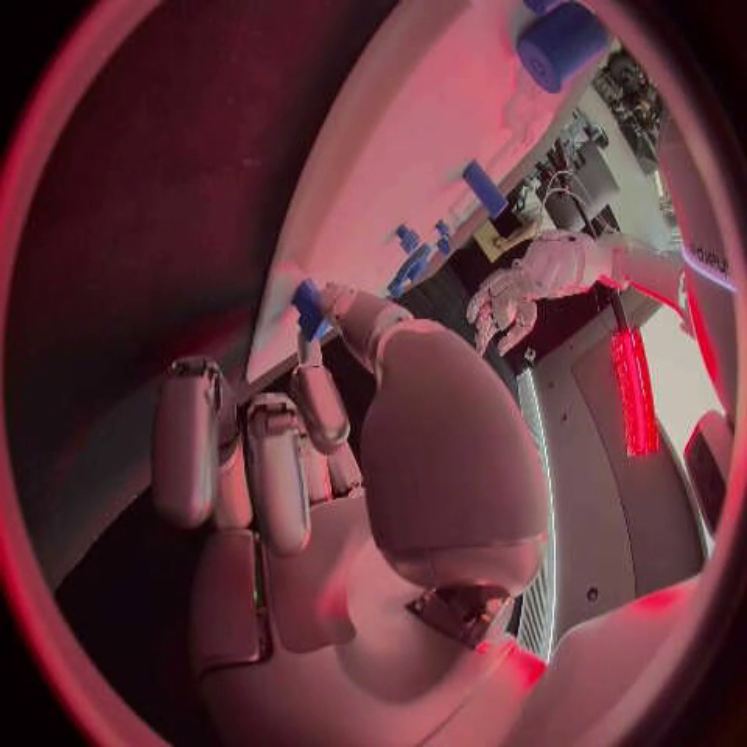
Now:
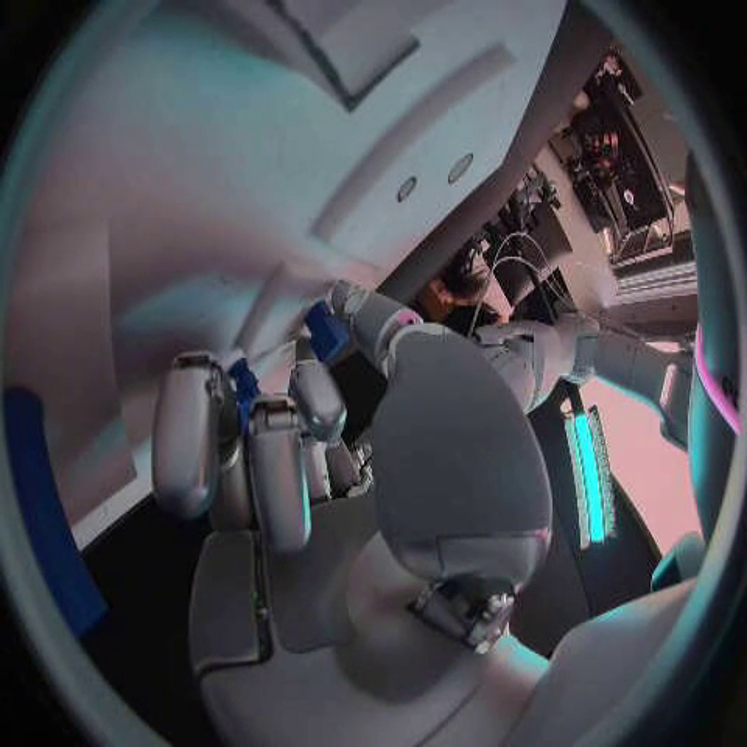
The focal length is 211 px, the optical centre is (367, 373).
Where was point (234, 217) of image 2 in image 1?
[482, 156]
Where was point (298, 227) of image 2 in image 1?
[486, 163]
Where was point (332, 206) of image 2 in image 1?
[494, 157]
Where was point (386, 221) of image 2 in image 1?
[503, 164]
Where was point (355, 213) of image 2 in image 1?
[500, 161]
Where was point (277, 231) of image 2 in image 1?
[483, 163]
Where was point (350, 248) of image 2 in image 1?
[493, 174]
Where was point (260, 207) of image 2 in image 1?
[486, 155]
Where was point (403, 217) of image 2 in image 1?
[507, 163]
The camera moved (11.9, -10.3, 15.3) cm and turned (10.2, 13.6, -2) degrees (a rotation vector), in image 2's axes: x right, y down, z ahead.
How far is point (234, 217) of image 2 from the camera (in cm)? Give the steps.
Same point in image 1: (482, 156)
Lens distortion: too large to triangulate
Depth ≈ 4.8 cm
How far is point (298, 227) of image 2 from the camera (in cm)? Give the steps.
Same point in image 1: (486, 163)
Lens distortion: too large to triangulate
Depth ≈ 7.2 cm
